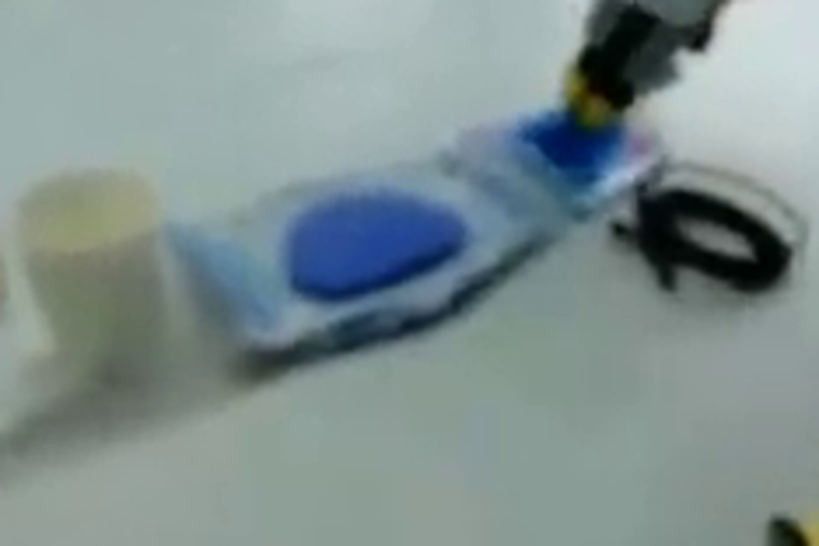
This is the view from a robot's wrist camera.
**Question:** If you nudge a selection box from the white paper cup to the blue tissue pack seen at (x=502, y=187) on this image using arrow keys, do you press left or right?
**Answer:** right

**Question:** If the blue tissue pack started tipping sideways toward the white paper cup, which side of the blue tissue pack, right or left as the camera sees it, would need a brace?
**Answer:** left

